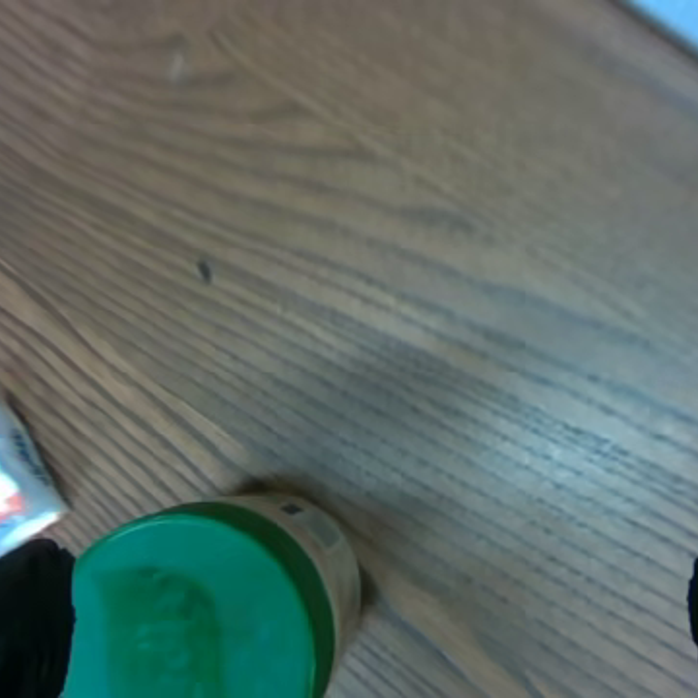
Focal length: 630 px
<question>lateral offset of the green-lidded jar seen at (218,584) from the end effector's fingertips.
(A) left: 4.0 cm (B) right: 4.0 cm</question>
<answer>(A)</answer>
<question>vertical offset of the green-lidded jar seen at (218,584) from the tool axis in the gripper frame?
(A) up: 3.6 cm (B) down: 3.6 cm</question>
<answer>(B)</answer>
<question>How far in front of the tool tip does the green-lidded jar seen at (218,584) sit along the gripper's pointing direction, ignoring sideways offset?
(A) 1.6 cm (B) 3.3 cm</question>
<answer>(B)</answer>
